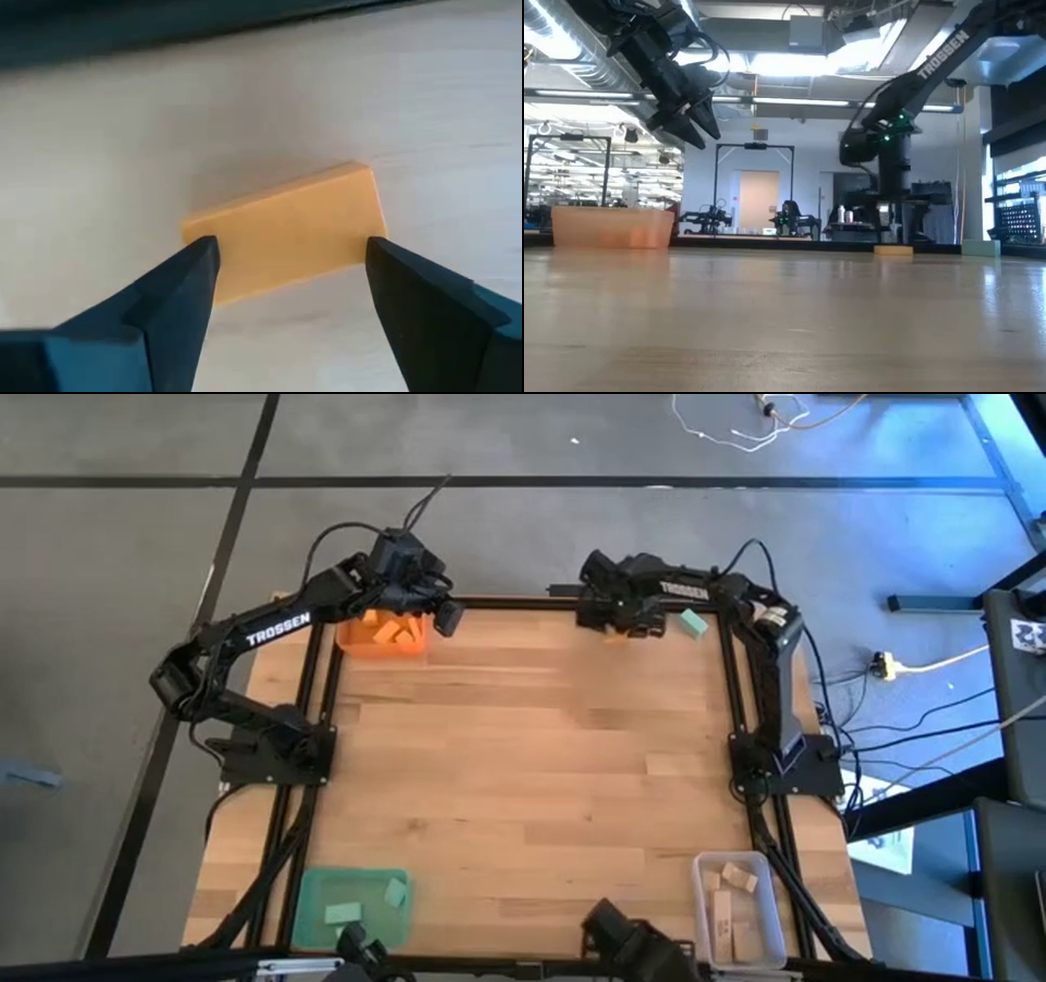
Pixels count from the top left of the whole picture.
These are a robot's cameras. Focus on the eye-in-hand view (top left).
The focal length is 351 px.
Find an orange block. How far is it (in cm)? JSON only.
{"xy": [286, 231], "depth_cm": 10.2}
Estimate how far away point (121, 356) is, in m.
0.047
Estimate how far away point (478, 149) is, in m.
0.106
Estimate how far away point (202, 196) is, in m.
0.109
